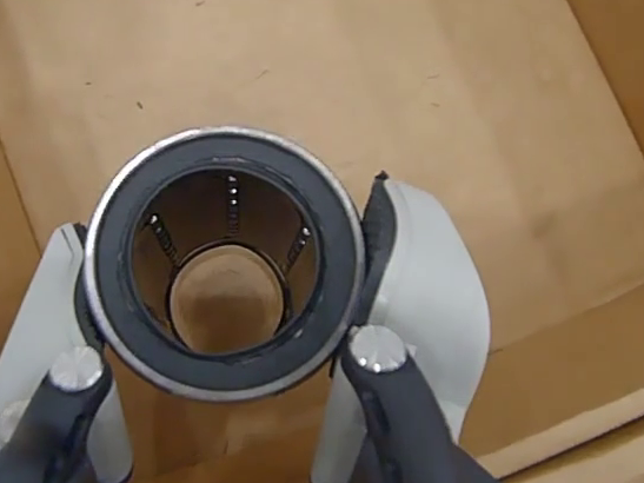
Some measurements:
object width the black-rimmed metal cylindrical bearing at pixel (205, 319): 2 in.
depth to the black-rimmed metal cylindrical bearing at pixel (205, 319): 7 in.
